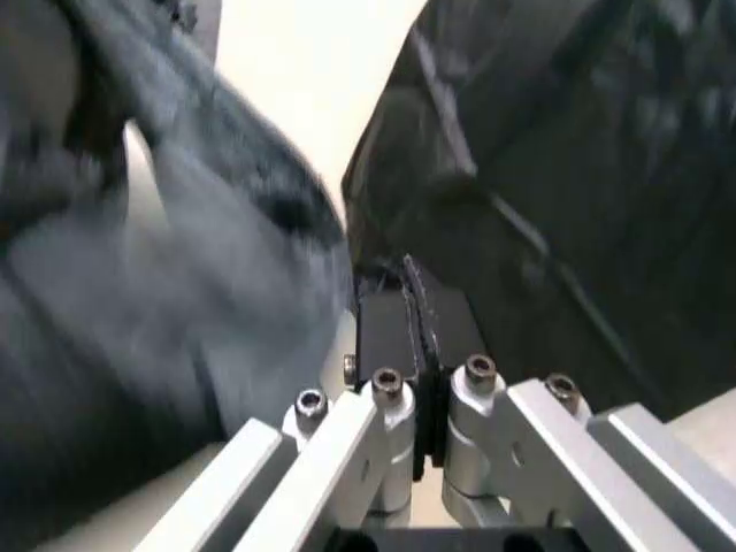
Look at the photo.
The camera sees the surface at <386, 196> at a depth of 29.9 cm.
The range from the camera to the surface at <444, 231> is 26.4 cm.
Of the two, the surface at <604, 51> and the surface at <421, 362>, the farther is the surface at <604, 51>.
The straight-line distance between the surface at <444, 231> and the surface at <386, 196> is 5.7 cm.
